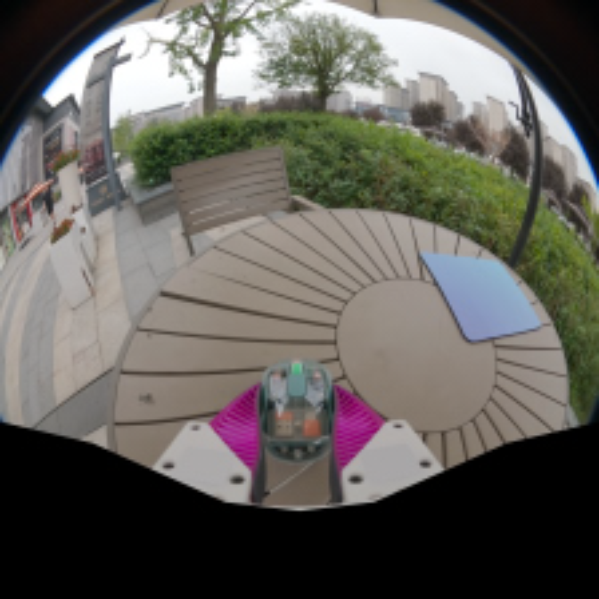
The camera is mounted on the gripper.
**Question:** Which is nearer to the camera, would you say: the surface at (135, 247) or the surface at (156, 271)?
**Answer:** Between the surface at (156, 271) and the surface at (135, 247), the nearer to the camera turns out to be the surface at (156, 271).

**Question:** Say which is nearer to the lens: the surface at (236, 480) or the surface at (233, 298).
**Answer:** Of the surface at (236, 480) and the surface at (233, 298), the one in front from the camera's view is the surface at (236, 480).

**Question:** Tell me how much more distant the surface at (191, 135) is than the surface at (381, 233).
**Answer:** The depth of the surface at (191, 135) minus the depth of the surface at (381, 233) comes out to 178.1cm.

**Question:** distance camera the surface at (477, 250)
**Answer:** The surface at (477, 250) sits 44.9cm from the camera.

